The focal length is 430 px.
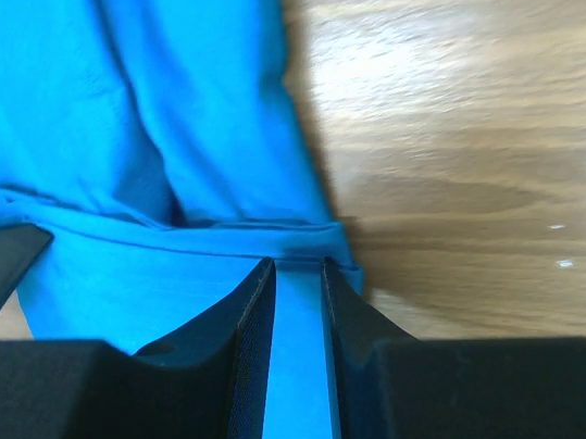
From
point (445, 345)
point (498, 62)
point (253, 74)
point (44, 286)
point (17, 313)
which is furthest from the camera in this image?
point (17, 313)

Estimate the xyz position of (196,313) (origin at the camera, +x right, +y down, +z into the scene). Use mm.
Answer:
(-43, 42, 192)

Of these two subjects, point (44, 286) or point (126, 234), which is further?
point (44, 286)

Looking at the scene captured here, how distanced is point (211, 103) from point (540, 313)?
12.5 cm

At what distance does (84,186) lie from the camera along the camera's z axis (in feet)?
0.66

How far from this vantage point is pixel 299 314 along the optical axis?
16.3cm

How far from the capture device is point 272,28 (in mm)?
129

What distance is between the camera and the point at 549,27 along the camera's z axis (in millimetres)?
97

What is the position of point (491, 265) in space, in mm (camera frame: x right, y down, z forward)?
(60, 14, 125)

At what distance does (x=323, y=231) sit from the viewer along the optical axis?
14.2cm

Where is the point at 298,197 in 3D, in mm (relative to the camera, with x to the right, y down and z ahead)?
(2, -8, 144)

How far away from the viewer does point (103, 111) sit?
17.5cm

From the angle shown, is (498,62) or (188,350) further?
(498,62)

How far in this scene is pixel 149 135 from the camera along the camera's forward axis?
0.17 metres

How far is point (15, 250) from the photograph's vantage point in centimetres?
22.5

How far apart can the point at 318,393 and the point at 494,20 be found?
145 millimetres

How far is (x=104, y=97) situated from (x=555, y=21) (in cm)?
15.7

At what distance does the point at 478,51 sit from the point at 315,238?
7.4 centimetres

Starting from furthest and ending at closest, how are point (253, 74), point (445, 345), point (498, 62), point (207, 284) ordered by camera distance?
point (207, 284), point (253, 74), point (498, 62), point (445, 345)

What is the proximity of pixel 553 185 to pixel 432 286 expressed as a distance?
4.8cm

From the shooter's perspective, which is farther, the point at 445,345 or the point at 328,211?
the point at 328,211

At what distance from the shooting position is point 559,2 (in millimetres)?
95

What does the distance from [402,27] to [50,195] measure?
19.1 centimetres
